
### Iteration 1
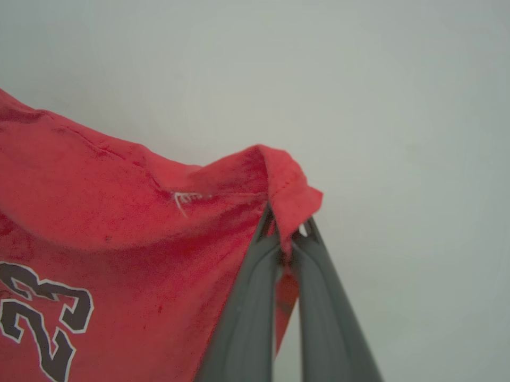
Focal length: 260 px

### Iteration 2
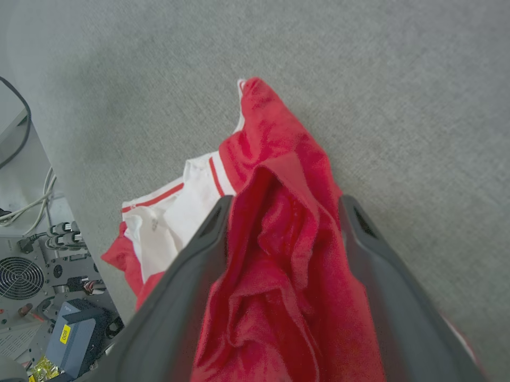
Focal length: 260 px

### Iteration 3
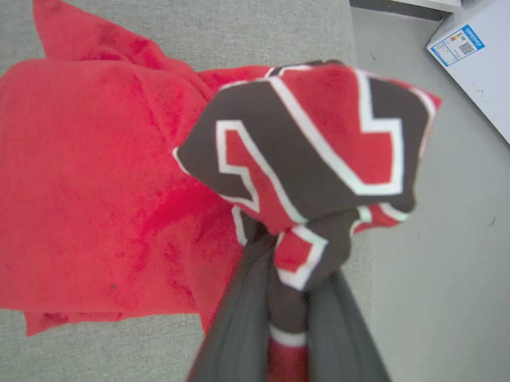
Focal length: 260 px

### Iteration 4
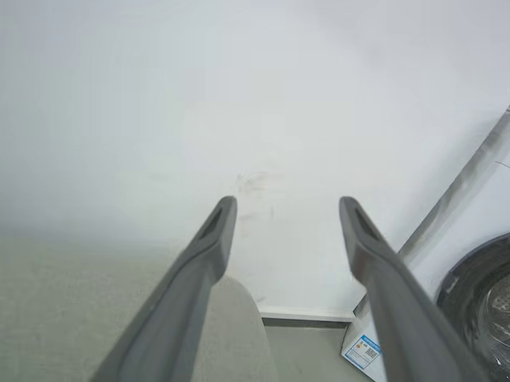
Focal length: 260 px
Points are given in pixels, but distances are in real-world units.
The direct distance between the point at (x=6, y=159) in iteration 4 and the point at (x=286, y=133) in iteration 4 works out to 496 mm.
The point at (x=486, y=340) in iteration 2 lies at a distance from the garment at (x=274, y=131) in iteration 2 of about 144 mm.
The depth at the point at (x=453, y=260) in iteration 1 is 295 mm.
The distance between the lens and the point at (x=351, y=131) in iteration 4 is 559 mm.
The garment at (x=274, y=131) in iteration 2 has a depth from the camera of 133 mm.
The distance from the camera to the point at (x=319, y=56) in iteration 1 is 313 mm.
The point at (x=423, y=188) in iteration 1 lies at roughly 304 mm from the camera.
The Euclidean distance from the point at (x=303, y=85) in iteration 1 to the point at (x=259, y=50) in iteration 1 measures 72 mm.
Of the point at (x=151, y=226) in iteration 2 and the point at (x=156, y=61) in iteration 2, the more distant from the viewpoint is the point at (x=156, y=61) in iteration 2.
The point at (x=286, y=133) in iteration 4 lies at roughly 535 mm from the camera.
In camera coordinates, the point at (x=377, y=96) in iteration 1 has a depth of 304 mm.
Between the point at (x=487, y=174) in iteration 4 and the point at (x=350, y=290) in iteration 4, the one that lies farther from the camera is the point at (x=350, y=290) in iteration 4.
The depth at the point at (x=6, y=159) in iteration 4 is 467 mm.
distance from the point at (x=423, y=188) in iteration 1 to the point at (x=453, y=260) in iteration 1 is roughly 98 mm
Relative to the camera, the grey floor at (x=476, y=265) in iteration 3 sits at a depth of 614 mm.
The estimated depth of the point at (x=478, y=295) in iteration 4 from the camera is 537 mm.
